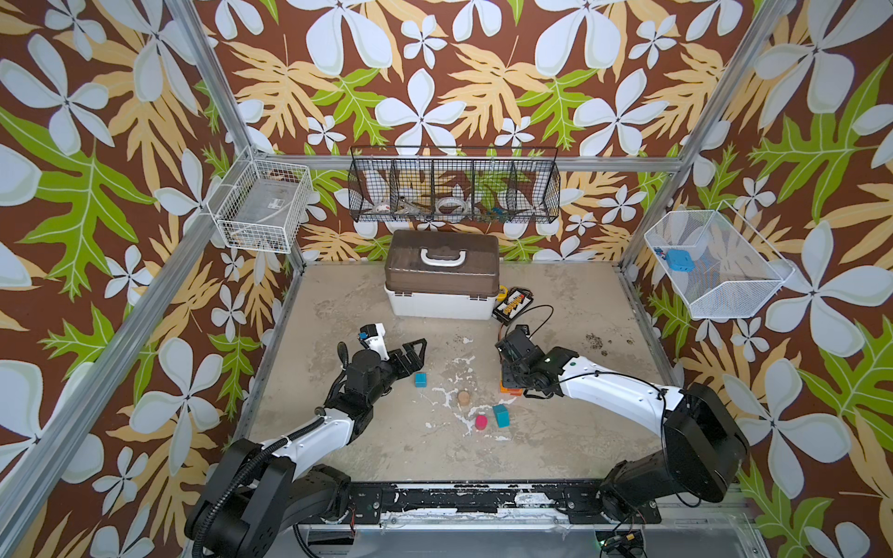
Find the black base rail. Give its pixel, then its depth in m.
(542, 502), 0.768 m
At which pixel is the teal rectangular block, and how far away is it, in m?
(502, 415), 0.875 m
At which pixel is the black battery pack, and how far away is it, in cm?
(518, 299), 110.1 cm
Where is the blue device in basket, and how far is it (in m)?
(678, 260), 0.872 m
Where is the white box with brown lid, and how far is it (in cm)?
(428, 274), 91.3 cm
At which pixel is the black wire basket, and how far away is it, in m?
(396, 188), 0.996 m
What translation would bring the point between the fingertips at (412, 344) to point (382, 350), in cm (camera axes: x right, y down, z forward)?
-6.0, 0.2, -8.8
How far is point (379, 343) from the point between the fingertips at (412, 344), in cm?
10.8
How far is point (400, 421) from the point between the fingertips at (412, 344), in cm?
20.3
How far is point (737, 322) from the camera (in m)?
0.780
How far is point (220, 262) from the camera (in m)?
0.839
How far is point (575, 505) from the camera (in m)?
0.755
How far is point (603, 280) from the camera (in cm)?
122.0
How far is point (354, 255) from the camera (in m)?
1.246
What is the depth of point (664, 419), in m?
0.455
